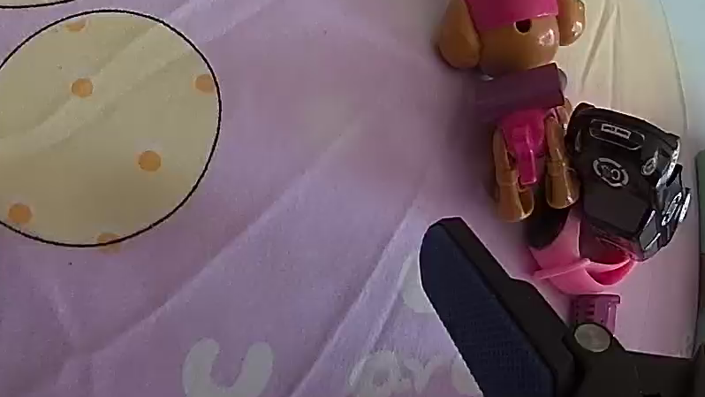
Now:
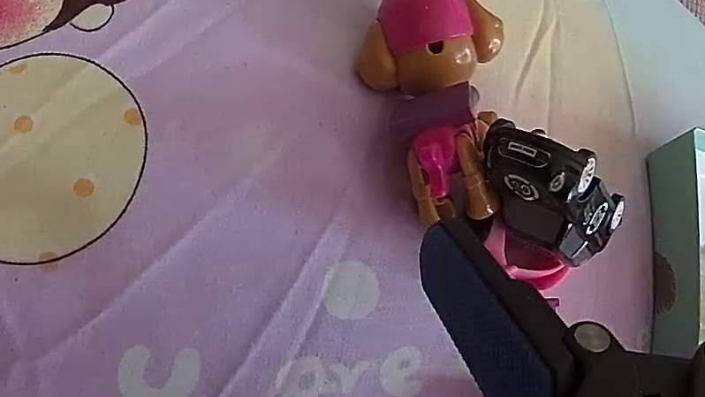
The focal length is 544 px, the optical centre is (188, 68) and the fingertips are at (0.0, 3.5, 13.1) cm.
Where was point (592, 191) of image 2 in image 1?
[674, 179]
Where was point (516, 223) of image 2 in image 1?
[596, 211]
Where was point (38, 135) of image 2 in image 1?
[98, 100]
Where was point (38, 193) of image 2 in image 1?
[97, 165]
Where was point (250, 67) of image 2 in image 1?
[329, 35]
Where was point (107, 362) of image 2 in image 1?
[171, 357]
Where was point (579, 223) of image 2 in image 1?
[660, 212]
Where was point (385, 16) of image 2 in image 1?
out of view
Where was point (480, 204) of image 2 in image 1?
[561, 192]
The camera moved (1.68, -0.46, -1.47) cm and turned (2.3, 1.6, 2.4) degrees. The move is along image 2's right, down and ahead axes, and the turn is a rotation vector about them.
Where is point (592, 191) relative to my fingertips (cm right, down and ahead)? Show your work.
In image 1: (674, 179)
Lens distortion: too large to triangulate
Depth ≈ 11.5 cm
Right of the camera ≈ 11.0 cm
Down from the camera ≈ 3.4 cm
From the fingertips = (right, down, depth) − fingertips = (11.0, 3.4, 11.5) − (0.0, 3.5, 13.1) = (11.0, -0.1, -1.6) cm
Between the fingers? no
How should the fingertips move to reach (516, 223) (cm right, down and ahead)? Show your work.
In image 1: (596, 211)
Lens distortion: too large to triangulate
Depth ≈ 13.3 cm
Right of the camera ≈ 9.6 cm
Down from the camera ≈ 4.5 cm
From the fingertips = (right, down, depth) − fingertips = (9.6, 4.5, 13.3) − (0.0, 3.5, 13.1) = (9.6, 1.0, 0.2) cm
Between the fingers? no
